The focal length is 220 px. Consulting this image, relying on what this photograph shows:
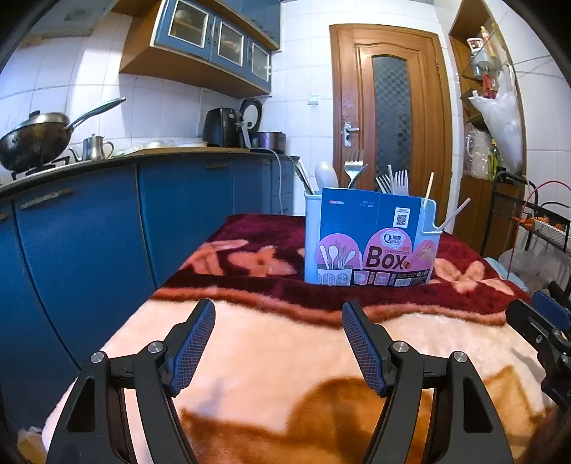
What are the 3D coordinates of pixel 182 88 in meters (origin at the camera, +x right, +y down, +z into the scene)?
(-0.619, -0.978, 1.024)

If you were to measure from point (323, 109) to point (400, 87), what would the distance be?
0.60 meters

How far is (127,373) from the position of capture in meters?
0.06

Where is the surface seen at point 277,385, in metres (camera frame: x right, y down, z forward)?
(-0.002, 0.102, 0.136)

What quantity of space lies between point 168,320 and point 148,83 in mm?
1300

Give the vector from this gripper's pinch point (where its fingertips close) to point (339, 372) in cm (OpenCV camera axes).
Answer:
(4.5, 6.4, 1.4)

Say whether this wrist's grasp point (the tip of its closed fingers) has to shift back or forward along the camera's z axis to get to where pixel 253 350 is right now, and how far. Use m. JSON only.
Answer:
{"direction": "forward", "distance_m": 0.038}

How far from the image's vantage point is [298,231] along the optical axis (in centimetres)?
45.8

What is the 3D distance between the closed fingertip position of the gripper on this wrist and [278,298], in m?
0.11

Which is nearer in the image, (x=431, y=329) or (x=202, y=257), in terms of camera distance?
(x=431, y=329)

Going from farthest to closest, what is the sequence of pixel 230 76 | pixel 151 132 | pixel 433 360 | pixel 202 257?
pixel 230 76, pixel 151 132, pixel 202 257, pixel 433 360

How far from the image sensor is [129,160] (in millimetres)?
462

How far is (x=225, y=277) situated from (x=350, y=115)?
57.93 inches

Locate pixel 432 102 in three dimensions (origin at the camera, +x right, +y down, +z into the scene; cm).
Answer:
(103.8, -96.8, 100.5)

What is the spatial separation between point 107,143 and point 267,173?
2.902ft

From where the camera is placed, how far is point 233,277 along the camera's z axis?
0.28 m

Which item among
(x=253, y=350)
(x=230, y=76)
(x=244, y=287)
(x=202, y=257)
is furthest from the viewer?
(x=230, y=76)

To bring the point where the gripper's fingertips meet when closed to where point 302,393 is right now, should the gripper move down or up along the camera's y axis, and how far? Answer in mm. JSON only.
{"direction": "down", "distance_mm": 70}

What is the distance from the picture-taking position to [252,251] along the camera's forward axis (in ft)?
1.17

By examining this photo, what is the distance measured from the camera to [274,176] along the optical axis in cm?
129.2

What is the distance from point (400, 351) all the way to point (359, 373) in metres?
0.09

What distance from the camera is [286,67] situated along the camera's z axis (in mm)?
1315

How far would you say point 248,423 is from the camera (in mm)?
105

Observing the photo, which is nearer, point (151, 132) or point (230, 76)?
point (151, 132)

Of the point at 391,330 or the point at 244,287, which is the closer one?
the point at 391,330

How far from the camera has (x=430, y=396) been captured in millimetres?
105

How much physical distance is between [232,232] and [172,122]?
3.548ft
